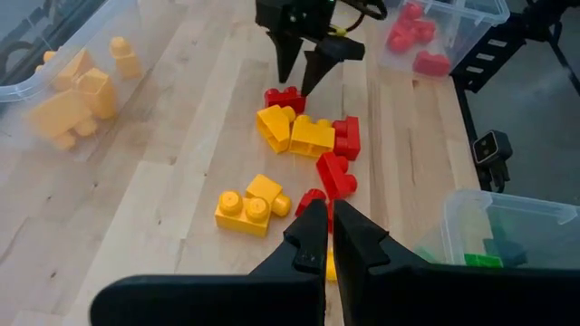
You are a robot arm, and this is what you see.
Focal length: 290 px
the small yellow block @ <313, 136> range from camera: 17 in
